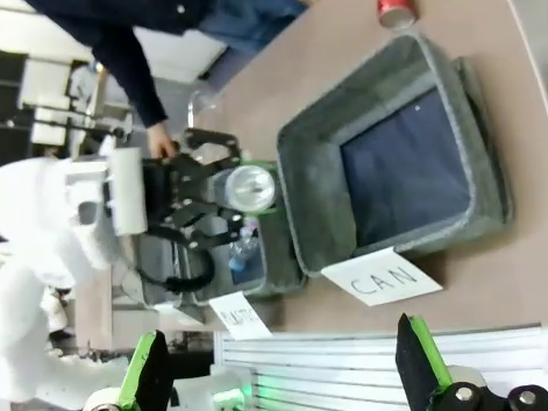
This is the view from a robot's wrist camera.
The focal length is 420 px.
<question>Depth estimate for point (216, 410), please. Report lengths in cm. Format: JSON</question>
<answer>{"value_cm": 102.4}</answer>
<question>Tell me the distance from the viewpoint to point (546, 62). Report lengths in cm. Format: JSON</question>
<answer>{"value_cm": 110.2}</answer>
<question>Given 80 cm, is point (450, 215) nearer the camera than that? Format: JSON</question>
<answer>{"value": true}</answer>
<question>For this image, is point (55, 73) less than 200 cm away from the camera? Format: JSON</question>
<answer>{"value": false}</answer>
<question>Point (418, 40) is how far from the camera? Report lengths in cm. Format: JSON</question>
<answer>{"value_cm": 40.6}</answer>
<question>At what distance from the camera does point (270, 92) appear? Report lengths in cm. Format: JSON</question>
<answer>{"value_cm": 87.1}</answer>
